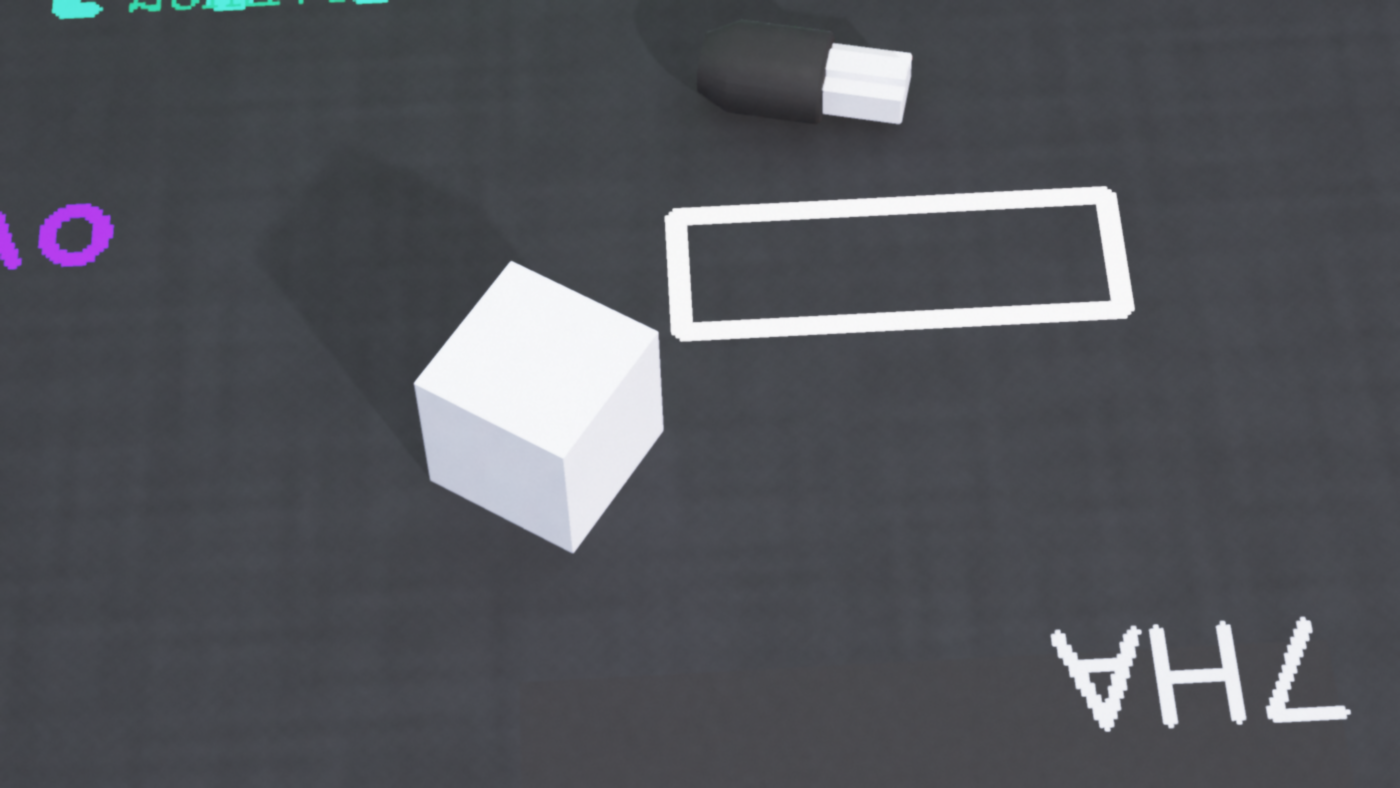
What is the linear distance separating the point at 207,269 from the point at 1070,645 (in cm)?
17.2

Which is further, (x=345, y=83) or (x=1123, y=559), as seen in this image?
(x=345, y=83)

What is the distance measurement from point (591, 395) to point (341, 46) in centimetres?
11.8

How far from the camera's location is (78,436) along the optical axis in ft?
1.783

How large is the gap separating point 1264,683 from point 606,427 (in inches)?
4.60

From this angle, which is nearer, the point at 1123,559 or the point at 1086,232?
the point at 1123,559

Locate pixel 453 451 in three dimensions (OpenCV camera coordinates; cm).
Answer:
(-4.2, 1.0, 52.3)

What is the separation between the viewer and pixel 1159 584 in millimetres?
522

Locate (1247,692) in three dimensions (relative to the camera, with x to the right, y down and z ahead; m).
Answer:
(0.090, 0.049, 0.510)

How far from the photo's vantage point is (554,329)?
51.8cm

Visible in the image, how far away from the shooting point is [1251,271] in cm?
55.9

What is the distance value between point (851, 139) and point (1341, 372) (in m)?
0.101

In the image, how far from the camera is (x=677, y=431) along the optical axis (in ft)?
1.777

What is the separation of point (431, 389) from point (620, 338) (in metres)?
0.033

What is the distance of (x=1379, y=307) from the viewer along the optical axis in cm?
55.4

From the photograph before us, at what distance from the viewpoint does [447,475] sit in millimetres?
532

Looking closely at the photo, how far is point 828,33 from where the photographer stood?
57.6 centimetres

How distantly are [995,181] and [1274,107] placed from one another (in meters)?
0.056

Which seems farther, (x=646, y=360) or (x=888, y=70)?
(x=888, y=70)

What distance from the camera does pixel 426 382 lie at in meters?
0.513

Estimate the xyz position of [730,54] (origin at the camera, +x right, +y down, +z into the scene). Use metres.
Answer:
(0.006, -0.063, 0.573)
